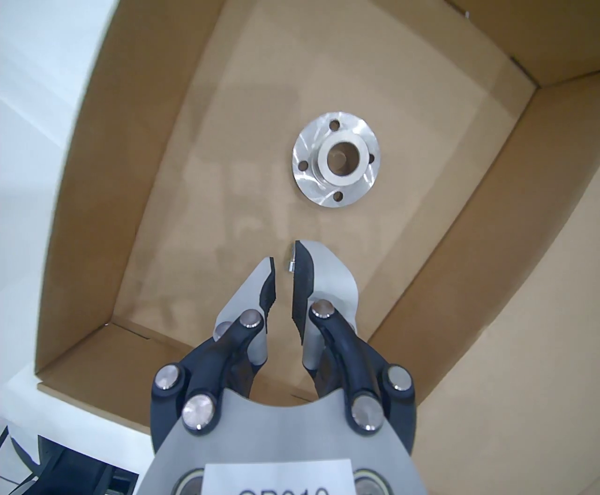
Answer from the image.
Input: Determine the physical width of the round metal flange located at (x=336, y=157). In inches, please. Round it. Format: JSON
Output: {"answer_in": 2}
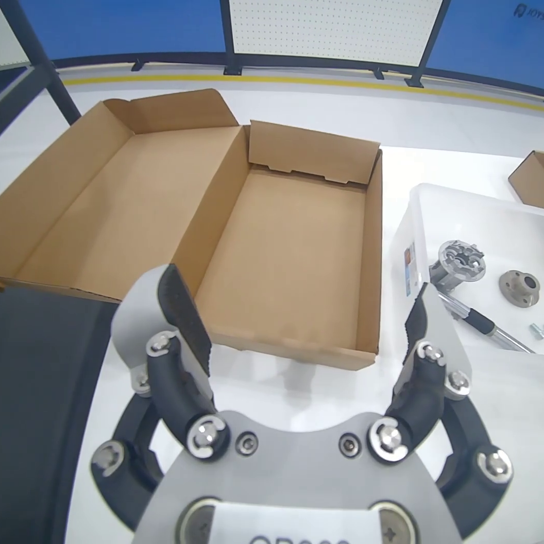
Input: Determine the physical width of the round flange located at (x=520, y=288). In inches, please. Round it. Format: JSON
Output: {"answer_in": 2}
